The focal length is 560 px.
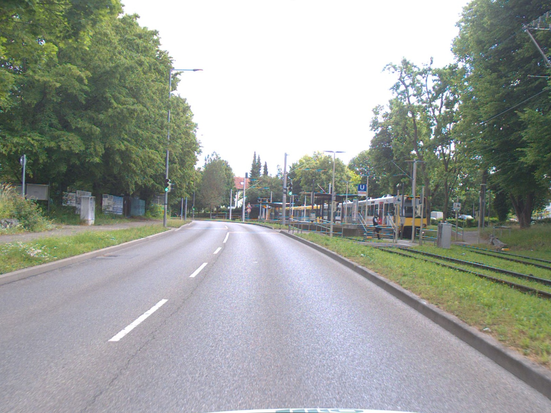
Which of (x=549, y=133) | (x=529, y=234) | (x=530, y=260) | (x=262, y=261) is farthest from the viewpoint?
(x=529, y=234)

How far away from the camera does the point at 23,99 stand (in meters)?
32.3

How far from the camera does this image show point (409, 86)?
61767 millimetres

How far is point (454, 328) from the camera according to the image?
22.9ft

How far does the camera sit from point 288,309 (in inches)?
330

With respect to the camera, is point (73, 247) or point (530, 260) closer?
point (73, 247)

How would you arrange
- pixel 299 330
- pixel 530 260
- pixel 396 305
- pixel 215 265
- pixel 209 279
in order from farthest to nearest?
1. pixel 530 260
2. pixel 215 265
3. pixel 209 279
4. pixel 396 305
5. pixel 299 330

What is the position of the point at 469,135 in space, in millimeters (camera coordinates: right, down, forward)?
(15155, -5251, 42897)

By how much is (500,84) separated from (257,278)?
94.4ft

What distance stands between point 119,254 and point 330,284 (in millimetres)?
8357

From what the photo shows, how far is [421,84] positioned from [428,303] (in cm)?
5305

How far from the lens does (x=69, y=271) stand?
42.5 ft

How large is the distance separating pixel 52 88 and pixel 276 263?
698 inches

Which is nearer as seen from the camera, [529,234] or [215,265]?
[215,265]

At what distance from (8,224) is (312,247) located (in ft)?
36.9

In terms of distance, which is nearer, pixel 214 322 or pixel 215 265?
pixel 214 322

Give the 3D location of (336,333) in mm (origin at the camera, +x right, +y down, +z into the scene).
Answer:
(753, 1486, 6795)

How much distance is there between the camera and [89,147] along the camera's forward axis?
2802 cm

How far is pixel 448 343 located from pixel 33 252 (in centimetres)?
1011

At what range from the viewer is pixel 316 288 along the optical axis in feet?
34.5

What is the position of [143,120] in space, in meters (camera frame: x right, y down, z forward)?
(-8.29, -5.14, 35.02)

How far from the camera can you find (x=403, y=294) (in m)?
9.43

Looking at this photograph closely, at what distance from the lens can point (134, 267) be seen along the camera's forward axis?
1376cm
